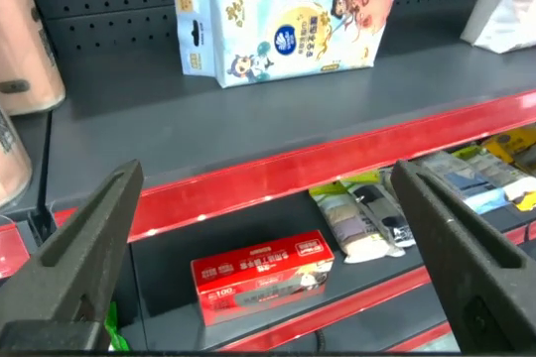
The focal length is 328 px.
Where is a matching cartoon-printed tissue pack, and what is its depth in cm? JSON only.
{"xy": [280, 34], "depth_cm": 35.5}
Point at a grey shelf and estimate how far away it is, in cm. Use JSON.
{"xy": [225, 119], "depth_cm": 33.7}
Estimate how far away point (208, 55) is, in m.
0.389
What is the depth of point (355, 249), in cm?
67.6
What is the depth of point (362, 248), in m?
0.677
